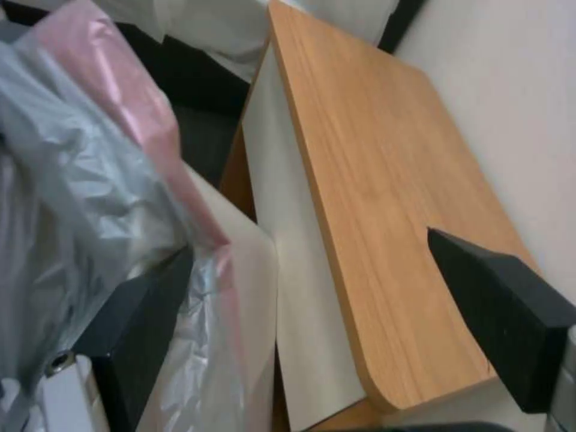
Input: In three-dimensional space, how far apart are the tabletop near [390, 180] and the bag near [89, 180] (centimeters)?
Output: Approximately 28.5 cm
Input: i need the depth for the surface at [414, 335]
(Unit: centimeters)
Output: Approximately 23.6 cm
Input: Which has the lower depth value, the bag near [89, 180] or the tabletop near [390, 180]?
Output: The bag
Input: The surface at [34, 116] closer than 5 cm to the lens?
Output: No
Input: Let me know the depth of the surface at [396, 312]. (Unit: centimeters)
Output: Approximately 23.9 cm
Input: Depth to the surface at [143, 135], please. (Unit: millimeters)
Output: Approximately 111 mm
